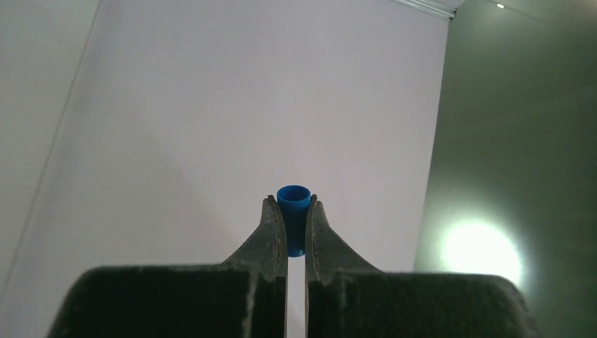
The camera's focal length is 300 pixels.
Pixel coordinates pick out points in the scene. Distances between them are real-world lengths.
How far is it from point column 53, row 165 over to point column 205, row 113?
roughly 352 mm
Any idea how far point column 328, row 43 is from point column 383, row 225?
Roughly 540 mm in a straight line.
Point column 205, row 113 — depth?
Estimated at 771 mm.
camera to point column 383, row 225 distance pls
It's about 855 mm away.
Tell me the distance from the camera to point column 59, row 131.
It's 669 mm away.
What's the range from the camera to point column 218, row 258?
Estimated at 751 mm.
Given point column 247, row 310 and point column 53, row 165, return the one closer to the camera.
Point column 247, row 310, I think.
